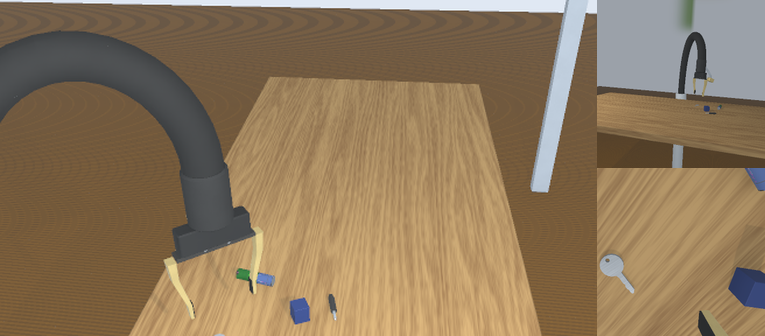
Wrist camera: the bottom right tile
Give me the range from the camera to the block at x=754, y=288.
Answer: 6.6 inches
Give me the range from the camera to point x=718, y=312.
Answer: 8.2 inches
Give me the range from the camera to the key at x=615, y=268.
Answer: 6.2 inches
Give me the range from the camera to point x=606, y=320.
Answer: 7.0 inches
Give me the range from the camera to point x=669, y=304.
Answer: 7.5 inches
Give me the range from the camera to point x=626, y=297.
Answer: 6.9 inches
